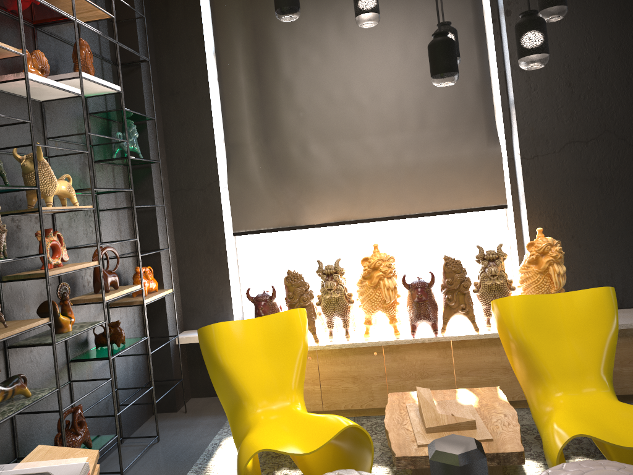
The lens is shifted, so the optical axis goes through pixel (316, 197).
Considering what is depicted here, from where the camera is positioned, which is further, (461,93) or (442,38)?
(461,93)

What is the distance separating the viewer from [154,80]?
14.8 ft

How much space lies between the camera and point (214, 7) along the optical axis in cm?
450

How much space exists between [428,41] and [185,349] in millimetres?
3161

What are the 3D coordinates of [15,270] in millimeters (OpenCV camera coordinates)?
(-1600, 387, 2909)

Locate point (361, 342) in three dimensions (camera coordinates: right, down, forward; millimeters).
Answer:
(306, 978, 3686)

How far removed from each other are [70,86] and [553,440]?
3.05 meters

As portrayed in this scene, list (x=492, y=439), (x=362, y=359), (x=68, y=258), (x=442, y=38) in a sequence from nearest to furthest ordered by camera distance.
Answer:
(x=442, y=38)
(x=492, y=439)
(x=68, y=258)
(x=362, y=359)

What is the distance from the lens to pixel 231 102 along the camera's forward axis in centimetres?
448

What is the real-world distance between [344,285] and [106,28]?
2.64 meters

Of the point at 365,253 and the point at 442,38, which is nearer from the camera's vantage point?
the point at 442,38

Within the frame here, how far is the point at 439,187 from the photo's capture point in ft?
13.9

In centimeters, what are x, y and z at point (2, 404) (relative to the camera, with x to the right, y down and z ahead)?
(-146, 96, 254)

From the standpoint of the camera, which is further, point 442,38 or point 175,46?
point 175,46

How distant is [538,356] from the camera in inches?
112

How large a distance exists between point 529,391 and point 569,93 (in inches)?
84.3

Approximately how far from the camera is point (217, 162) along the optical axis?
14.7 ft

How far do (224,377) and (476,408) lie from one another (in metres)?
1.38

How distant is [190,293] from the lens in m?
4.53

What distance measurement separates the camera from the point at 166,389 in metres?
4.26

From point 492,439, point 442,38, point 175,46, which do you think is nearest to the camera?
point 442,38

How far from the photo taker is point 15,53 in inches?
106

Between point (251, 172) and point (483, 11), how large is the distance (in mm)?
2210
